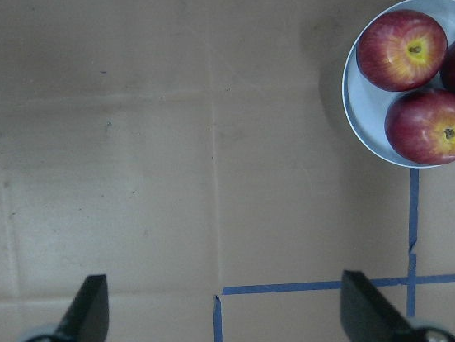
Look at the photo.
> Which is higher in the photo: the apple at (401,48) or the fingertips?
The apple at (401,48).
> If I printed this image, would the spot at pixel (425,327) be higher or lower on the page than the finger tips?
Lower.
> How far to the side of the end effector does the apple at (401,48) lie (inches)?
Right 7.0 in.
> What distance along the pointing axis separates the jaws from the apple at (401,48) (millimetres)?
About 209 mm.
